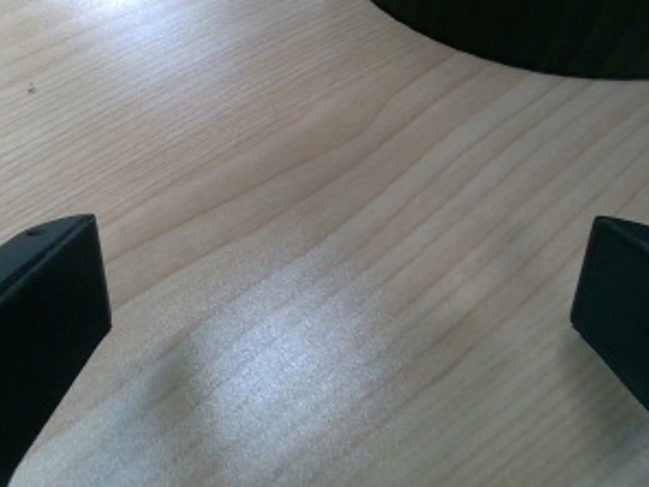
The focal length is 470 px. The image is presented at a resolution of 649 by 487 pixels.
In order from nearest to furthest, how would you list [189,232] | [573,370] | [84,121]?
[573,370]
[189,232]
[84,121]

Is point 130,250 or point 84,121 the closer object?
point 130,250

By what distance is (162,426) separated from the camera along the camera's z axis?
0.347ft

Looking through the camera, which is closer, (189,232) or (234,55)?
(189,232)

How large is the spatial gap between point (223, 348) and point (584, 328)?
0.08 meters

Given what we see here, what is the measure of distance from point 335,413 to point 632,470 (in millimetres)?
62

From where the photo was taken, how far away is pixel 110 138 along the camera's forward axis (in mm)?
147

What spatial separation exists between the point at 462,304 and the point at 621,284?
0.137ft

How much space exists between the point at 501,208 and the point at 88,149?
0.12m

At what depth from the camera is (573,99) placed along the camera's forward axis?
0.483 feet

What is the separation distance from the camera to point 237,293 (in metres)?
0.12

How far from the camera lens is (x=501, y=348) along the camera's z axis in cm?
11.2

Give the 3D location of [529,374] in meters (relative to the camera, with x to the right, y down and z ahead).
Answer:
(0.046, 0.030, 0.109)

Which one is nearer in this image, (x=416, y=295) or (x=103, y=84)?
(x=416, y=295)

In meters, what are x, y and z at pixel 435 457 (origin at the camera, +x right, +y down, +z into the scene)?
(0.024, 0.045, 0.101)

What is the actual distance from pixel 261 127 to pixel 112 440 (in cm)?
9.5

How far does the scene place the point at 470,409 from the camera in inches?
4.16

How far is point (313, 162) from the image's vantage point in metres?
0.14

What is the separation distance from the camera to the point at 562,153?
5.41 inches

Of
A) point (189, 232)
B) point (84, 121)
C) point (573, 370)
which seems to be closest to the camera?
point (573, 370)

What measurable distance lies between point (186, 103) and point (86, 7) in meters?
0.07

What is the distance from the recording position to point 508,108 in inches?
5.76

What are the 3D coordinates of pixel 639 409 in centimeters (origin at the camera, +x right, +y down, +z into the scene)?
(6.8, 3.6, 10.4)
